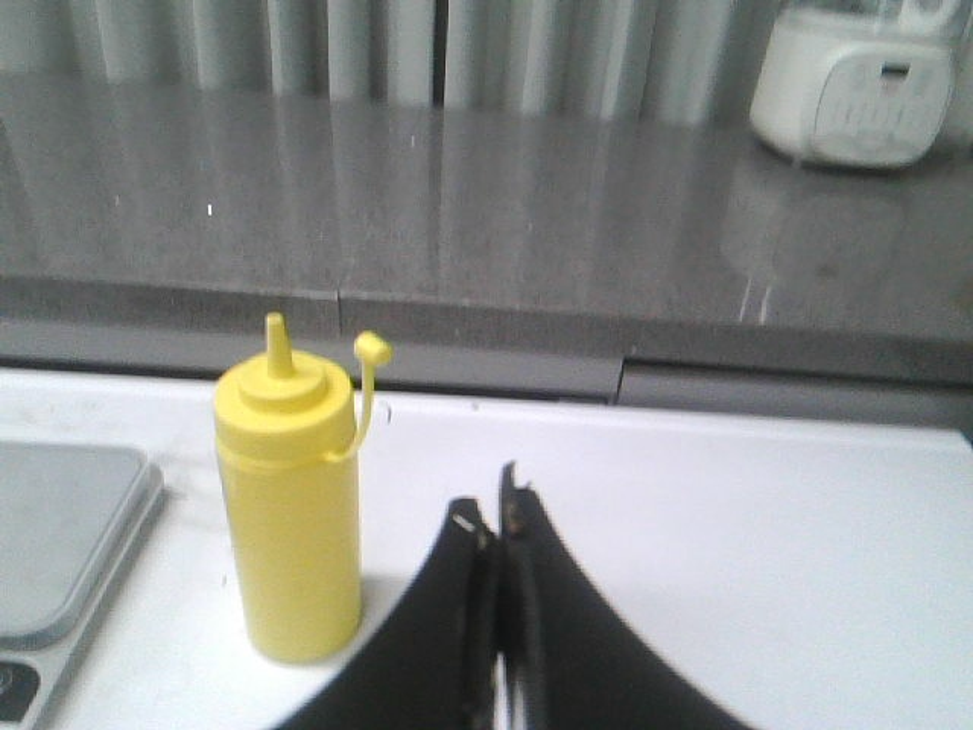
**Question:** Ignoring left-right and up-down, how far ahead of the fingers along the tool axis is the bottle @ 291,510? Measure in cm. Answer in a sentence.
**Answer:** The bottle @ 291,510 lies ahead of the gripper tips, along the gripper axis, by 19 centimeters.

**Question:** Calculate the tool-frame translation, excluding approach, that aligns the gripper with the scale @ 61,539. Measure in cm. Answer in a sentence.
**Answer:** The in-plane displacement from the gripper axis to the scale @ 61,539 amounts to 23 centimeters to the left and 17 centimeters down.

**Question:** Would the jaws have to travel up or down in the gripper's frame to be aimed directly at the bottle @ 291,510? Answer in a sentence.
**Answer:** To aim directly at the bottle @ 291,510, the end effector must shift, in its own frame, down.

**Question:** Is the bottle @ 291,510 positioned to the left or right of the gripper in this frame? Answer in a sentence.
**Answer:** The side of the gripper that the bottle @ 291,510 is on is the left.

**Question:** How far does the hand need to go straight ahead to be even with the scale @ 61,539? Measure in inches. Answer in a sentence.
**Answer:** In the gripper's forward direction, the gap from the tips to the scale @ 61,539 measures 10 inches.

